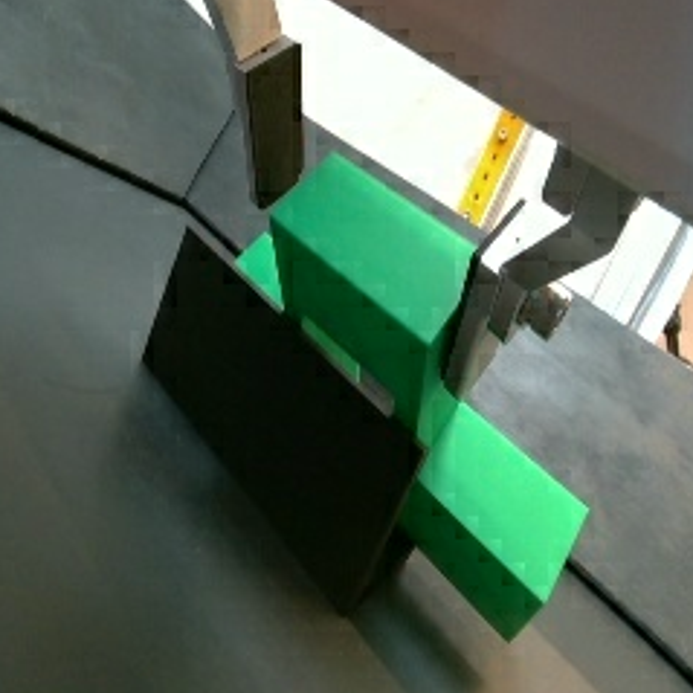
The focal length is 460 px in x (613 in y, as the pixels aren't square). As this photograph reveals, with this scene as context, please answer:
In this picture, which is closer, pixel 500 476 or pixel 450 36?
pixel 450 36

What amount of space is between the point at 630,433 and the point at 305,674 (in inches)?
13.67

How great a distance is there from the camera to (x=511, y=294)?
0.333ft

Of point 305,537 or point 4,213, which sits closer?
point 305,537

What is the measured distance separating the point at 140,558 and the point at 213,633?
2.4 centimetres

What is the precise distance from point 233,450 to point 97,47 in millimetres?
402

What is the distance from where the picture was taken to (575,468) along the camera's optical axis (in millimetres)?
354

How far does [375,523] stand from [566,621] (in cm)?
16.7

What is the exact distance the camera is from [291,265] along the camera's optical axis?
0.142 meters

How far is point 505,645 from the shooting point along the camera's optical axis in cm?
18.9

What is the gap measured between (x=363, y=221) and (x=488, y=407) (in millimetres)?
276

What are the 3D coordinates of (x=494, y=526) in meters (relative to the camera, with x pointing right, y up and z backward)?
(0.048, -0.044, -0.149)

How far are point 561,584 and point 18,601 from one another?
0.962ft

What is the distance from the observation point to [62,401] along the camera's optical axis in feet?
0.466

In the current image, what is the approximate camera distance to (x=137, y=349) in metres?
0.199

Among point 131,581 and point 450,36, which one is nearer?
point 450,36

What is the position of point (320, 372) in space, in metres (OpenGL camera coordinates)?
(-0.009, -0.007, -0.152)

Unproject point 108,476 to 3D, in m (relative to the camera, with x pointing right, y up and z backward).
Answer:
(-0.069, -0.029, -0.129)

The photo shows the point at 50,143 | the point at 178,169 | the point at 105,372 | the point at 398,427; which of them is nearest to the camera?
the point at 398,427

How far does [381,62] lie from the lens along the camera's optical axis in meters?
0.801

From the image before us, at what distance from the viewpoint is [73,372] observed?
0.516 feet

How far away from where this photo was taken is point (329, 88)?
0.841 m

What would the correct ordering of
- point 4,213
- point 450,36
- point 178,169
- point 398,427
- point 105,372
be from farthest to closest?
point 178,169, point 4,213, point 105,372, point 398,427, point 450,36
